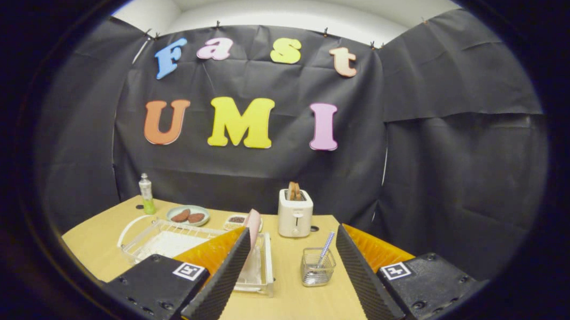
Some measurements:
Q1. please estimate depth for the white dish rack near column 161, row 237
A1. 42.5 cm

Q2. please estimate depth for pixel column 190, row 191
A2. 86.9 cm

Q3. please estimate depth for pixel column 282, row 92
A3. 90.3 cm

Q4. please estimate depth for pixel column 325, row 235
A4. 61.8 cm

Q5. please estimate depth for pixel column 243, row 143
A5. 89.6 cm

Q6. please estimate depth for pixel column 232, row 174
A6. 89.9 cm

